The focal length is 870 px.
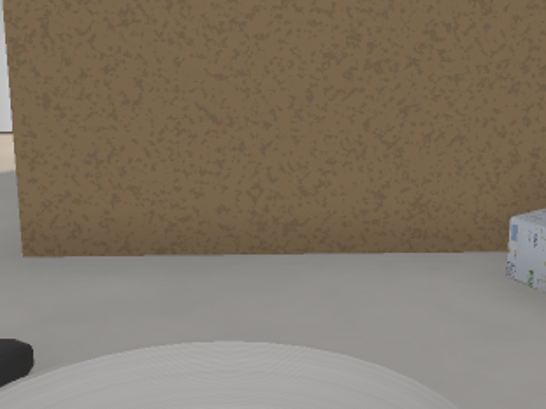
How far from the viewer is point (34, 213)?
595 millimetres

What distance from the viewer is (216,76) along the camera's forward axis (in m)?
0.570

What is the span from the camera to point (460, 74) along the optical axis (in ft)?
1.873

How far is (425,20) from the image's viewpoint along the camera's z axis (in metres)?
0.560

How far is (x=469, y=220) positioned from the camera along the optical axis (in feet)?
1.969

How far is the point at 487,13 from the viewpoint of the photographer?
22.02 inches

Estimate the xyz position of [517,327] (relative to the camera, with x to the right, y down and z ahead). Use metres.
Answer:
(0.139, 0.070, 0.486)

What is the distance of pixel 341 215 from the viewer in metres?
0.598

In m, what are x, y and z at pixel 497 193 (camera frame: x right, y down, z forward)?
(0.157, -0.007, 0.595)

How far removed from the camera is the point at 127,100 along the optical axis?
57.4 cm

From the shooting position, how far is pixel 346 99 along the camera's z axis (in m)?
0.575
